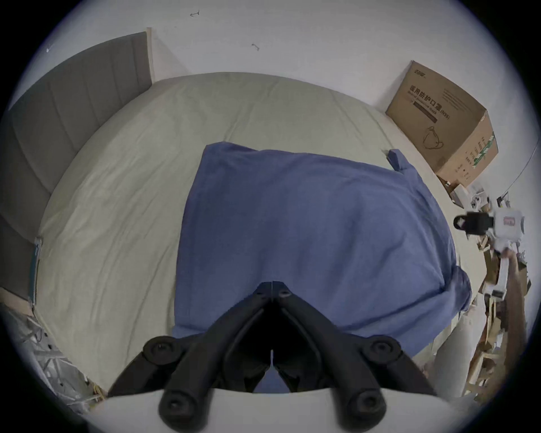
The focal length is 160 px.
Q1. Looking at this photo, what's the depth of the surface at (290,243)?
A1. 7.7 inches

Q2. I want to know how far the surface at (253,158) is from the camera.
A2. 10.3 inches

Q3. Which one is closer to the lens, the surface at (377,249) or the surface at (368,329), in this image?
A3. the surface at (368,329)

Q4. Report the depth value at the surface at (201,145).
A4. 10.3 inches

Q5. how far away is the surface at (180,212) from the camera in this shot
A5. 7.5 inches

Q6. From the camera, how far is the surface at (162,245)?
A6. 6.5 inches

